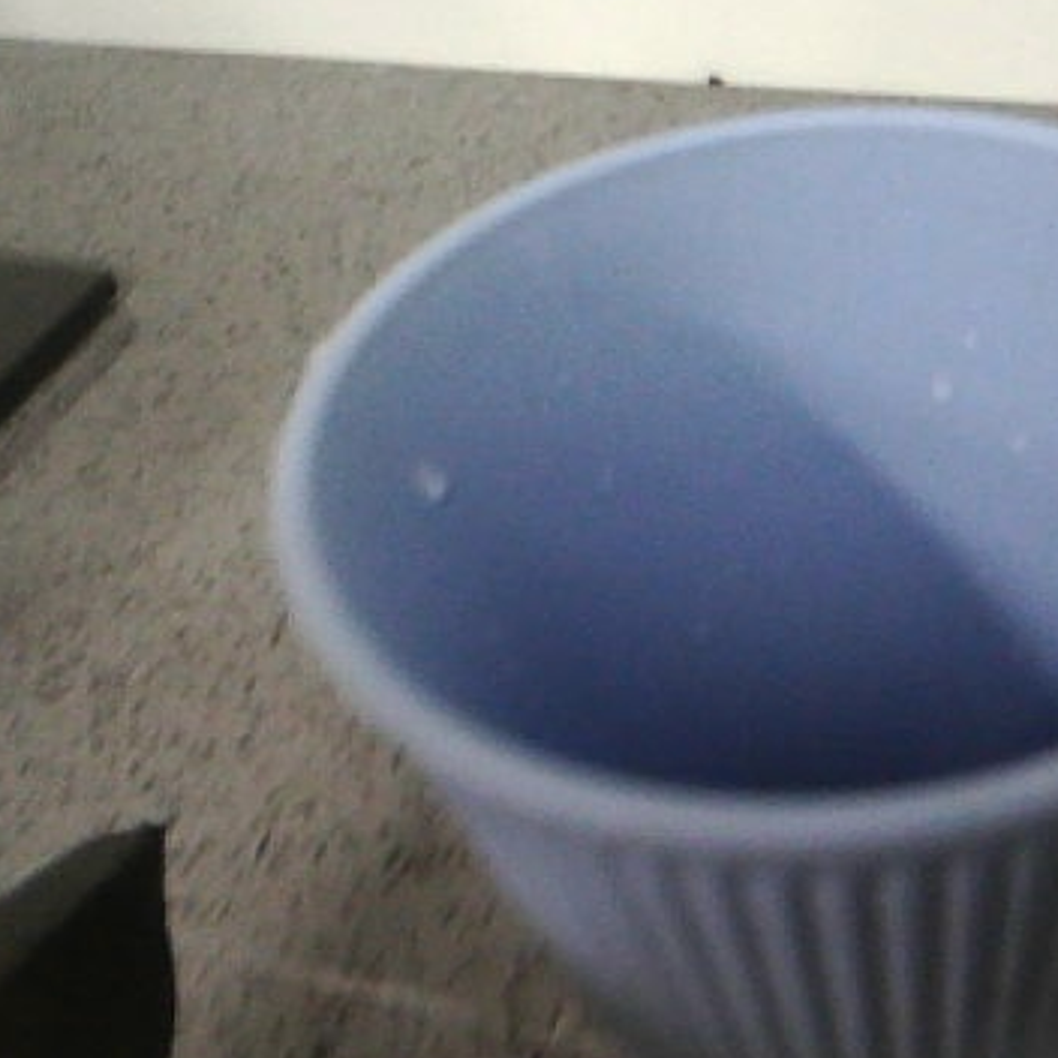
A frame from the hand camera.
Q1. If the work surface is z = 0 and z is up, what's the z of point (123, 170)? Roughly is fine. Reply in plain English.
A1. It's 0 cm up.

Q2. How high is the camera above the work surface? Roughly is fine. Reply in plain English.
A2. It's 18 cm up.

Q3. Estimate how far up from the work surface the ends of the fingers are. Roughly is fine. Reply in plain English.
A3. I'd estimate 7 cm.

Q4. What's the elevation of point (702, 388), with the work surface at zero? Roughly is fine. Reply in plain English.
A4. Its height is 8 cm.

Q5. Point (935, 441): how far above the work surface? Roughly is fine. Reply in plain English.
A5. Its height is 7 cm.

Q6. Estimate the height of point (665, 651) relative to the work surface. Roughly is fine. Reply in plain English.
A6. It's 5 cm up.

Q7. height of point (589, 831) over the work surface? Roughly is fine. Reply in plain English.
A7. It's 10 cm up.

